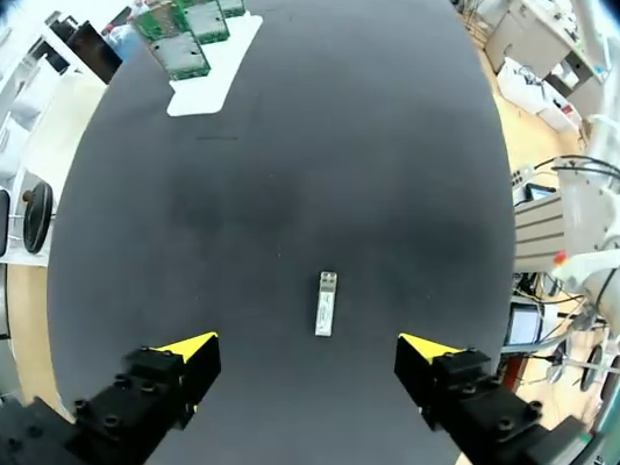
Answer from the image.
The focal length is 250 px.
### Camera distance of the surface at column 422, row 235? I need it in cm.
About 22.3 centimeters from the camera.

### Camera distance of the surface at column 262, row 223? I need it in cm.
About 22.9 centimeters from the camera.

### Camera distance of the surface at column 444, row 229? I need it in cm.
About 22.3 centimeters from the camera.

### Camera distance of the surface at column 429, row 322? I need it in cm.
About 20.5 centimeters from the camera.

